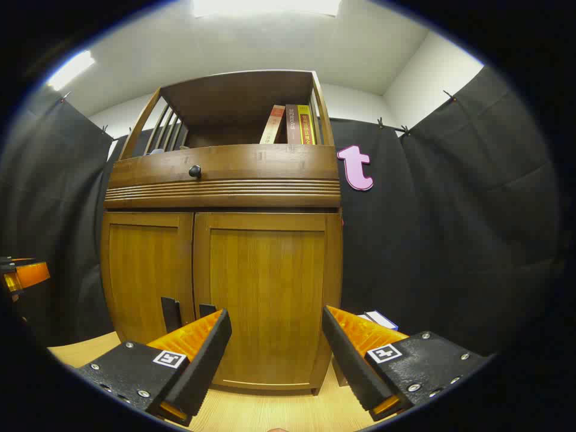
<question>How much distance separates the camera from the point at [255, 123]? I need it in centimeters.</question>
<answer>83.9 centimeters.</answer>
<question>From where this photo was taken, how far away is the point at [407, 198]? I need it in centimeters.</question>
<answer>93.6 centimeters.</answer>
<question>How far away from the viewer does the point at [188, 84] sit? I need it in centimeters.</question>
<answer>49.9 centimeters.</answer>
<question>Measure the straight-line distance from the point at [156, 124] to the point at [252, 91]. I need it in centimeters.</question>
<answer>40.8 centimeters.</answer>
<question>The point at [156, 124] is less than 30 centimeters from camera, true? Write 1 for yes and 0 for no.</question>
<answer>0</answer>
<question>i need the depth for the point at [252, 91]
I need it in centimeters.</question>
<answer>60.2 centimeters.</answer>
